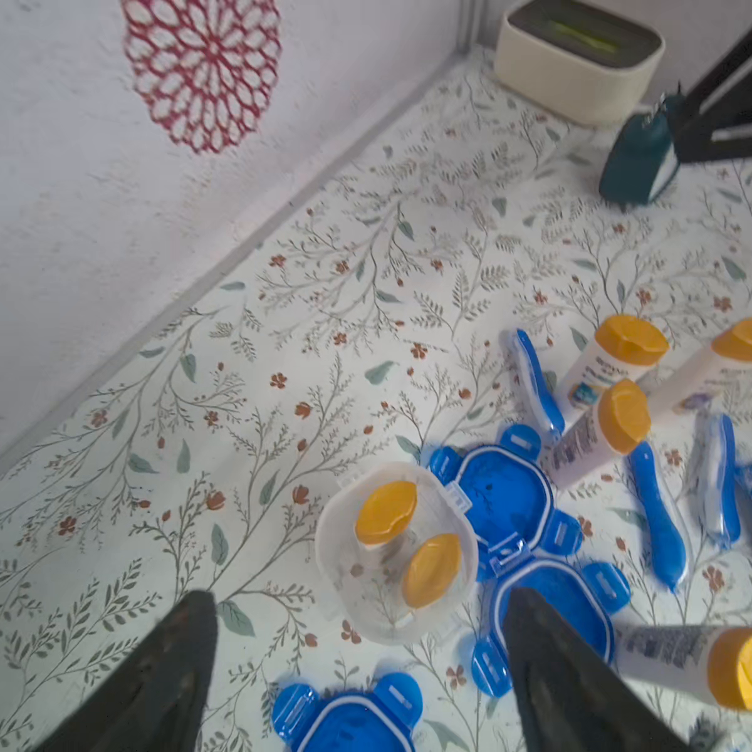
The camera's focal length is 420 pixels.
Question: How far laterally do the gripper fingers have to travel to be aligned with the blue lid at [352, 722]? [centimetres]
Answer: 1.3 cm left.

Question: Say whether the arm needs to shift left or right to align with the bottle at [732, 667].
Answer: Right.

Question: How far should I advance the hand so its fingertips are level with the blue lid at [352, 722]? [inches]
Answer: 3.7 in.

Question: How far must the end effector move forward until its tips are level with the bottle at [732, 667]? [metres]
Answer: 0.058 m.

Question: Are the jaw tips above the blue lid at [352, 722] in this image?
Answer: Yes.

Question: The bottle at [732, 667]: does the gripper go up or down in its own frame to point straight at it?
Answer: Down.

